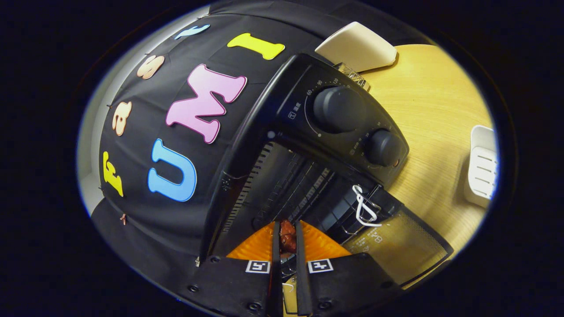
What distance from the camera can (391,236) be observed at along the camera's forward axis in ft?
0.35

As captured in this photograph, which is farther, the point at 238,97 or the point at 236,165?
the point at 238,97

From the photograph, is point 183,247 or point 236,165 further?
point 183,247

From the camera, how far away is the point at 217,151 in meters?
0.58

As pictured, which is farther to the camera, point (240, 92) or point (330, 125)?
point (240, 92)

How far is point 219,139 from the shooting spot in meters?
0.57

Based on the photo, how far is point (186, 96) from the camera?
46.6 cm

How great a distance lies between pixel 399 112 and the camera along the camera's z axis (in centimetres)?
17.4

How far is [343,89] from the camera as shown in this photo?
0.263ft

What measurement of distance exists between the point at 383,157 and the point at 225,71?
683 millimetres

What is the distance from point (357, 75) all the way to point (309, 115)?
0.31m

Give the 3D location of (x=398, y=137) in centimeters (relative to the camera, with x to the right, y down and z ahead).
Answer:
(11.1, -3.0, 10.7)

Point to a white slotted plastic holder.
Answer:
[481, 165]

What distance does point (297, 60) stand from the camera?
75mm

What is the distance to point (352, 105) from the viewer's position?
0.09 metres

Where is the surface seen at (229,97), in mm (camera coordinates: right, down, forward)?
(-239, -321, 516)

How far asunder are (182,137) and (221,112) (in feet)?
0.76
